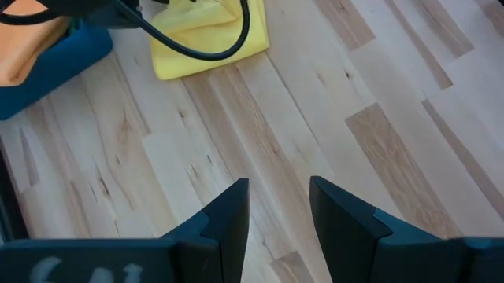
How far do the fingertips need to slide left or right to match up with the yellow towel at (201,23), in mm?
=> 81mm to the left.
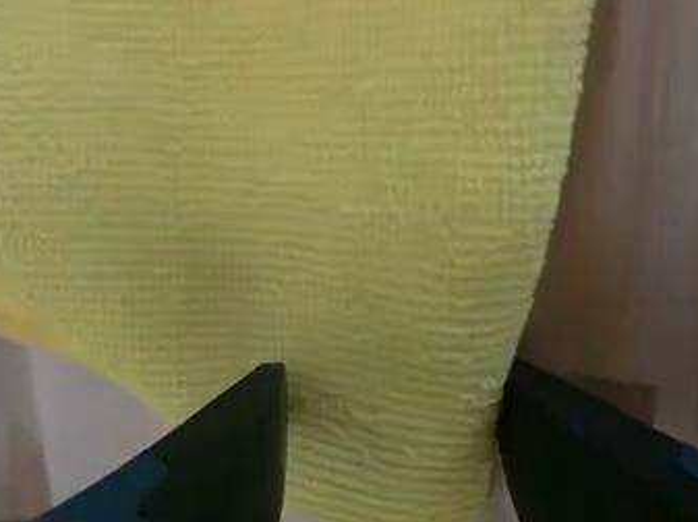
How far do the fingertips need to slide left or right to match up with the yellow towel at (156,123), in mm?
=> 39mm to the left.
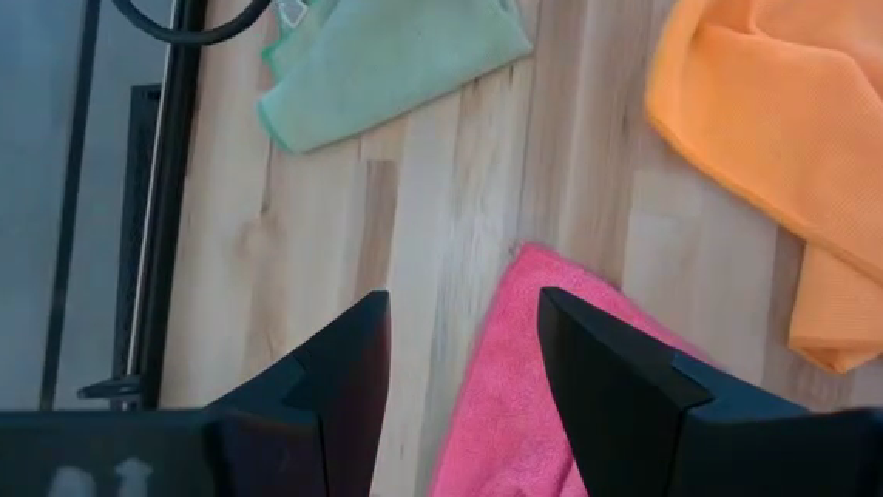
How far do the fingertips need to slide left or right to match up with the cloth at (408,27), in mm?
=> 17mm to the left.
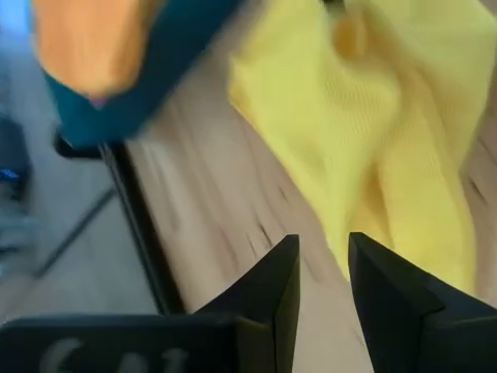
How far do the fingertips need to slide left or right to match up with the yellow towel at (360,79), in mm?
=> 24mm to the right.
